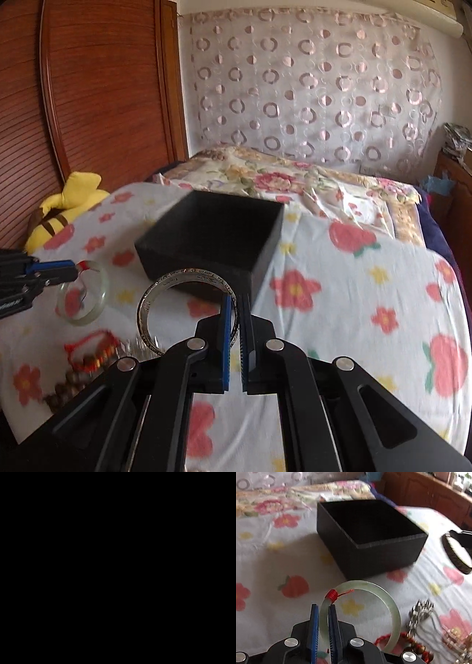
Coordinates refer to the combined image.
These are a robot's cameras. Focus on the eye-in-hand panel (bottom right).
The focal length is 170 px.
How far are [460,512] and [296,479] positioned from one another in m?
1.794

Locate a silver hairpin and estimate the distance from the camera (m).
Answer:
[419,611], 0.188 m

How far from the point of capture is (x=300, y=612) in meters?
0.172

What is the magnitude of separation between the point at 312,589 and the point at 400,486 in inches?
71.42

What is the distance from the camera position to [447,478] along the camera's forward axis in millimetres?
1348

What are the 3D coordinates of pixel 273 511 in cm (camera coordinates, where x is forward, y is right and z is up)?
(85.8, -45.4, 33.4)

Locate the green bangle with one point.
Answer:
[381,600]

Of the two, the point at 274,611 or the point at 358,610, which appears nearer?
the point at 274,611

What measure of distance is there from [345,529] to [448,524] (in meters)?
0.336

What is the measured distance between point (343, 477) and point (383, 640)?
220.8 cm

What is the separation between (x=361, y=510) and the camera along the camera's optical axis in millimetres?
291

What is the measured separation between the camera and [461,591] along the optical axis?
243 mm

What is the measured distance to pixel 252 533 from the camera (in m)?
0.257

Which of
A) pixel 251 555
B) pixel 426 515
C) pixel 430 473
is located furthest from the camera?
pixel 430 473

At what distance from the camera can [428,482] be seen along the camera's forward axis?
4.377 feet

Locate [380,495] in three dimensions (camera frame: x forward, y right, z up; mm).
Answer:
(1267, 226, 579)

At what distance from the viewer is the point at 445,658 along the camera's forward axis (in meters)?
0.157

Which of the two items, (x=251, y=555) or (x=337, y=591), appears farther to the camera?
(x=251, y=555)

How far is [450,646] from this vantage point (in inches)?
6.64
